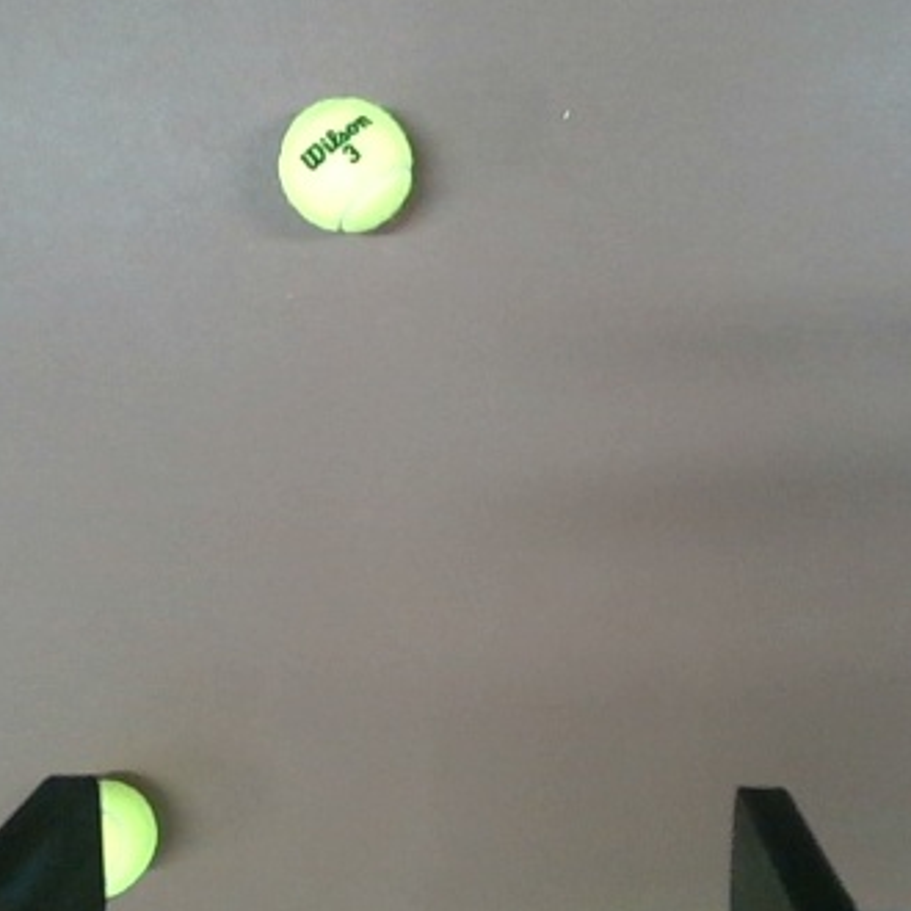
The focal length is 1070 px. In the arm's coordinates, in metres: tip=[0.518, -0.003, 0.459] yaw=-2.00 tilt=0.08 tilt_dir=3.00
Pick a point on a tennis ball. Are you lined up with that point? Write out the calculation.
Tennis ball: pixel (346, 147)
Where the gripper would land: (449, 416)
Gap right in the picture ≈ -0.047 m
Gap up in the picture ≈ 0.146 m
Picture right, in the arm's axes = (cos(yaw), sin(yaw)) = (cos(-2.00), sin(-2.00)) = (-0.416, -0.909)
Picture up, in the arm's axes = (-sin(yaw), cos(yaw)) = (0.909, -0.416)
Move = gap right × picture right + gap up × picture up = -0.047 × (-0.416, -0.909) + 0.146 × (0.909, -0.416) = (0.152, -0.018) m
Target = tip + move = (0.518, -0.003) + (0.152, -0.018) = (0.670, -0.021) m
Distance to move = √(0.152² + (-0.018)²) = 0.153 m
Lined up (within 0.02 m)? 0.153 ≥ 0.02, so no
